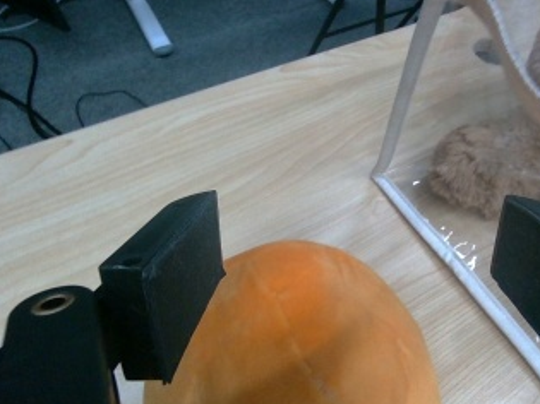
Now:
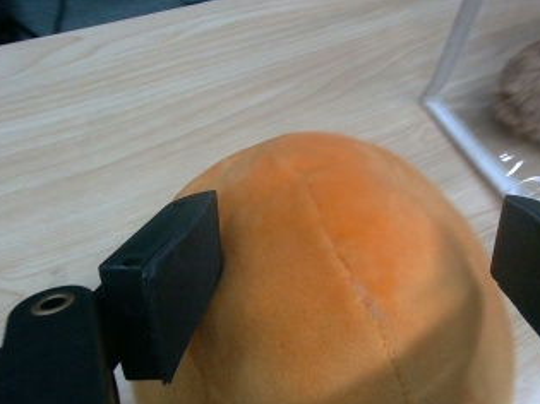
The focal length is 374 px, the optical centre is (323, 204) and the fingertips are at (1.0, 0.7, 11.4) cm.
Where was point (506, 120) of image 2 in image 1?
[440, 194]
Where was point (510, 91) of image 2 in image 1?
[440, 171]
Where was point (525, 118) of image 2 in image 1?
[455, 193]
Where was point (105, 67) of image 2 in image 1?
[96, 167]
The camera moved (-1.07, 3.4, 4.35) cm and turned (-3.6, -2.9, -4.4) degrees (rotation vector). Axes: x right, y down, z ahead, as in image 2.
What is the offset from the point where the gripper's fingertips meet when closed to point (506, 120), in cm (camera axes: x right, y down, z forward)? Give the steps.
In image 1: (440, 194)
Lens distortion: small
Without the rotation = (440, 194) rotated by (3.6, 2.9, 4.4) degrees = (463, 180)
Parallax in y = 180 − 120 = 60 px
Pixels from centre = 180 − 204 = -24 px
Depth = (focal length × move down − pixels from centre × move ahead) / parallax = (374 × 3.4 − (-24) × 4.35) / 60 = (1271.6 − (-104.4)) / 60 = 1376 / 60 = 22.9 cm
Right of the camera = (x − centre x) × depth / focal length = (506 − 323) × 22.9 / 374 = 11.2 cm
Down from the camera = (y − centre y) × depth / focal length = (120 − 204) × 22.9 / 374 = -5.1 cm
From the fingertips = (right, down, depth) − fingertips = (11.2, -5.1, 22.9) − (1.0, 0.7, 11.4) = (10.2, -5.8, 11.5) cm
Between the fingers? no
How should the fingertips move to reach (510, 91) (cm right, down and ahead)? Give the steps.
In image 1: (440, 171)
Lens distortion: small
Without the rotation = (440, 171) rotated by (3.6, 2.9, 4.4) degrees = (465, 156)
Parallax in y = 156 − 91 = 65 px
Pixels from centre = 156 − 204 = -48 px
Depth = (focal length × move down − pixels from centre × move ahead) / parallax = (374 × 3.4 − (-48) × 4.35) / 65 = (1271.6 − (-208.8)) / 65 = 1480.4 / 65 = 22.8 cm
Right of the camera = (x − centre x) × depth / focal length = (510 − 323) × 22.8 / 374 = 11.4 cm
Down from the camera = (y − centre y) × depth / focal length = (91 − 204) × 22.8 / 374 = -6.9 cm
From the fingertips = (right, down, depth) − fingertips = (11.4, -6.9, 22.8) − (1.0, 0.7, 11.4) = (10.4, -7.6, 11.4) cm
Between the fingers? no
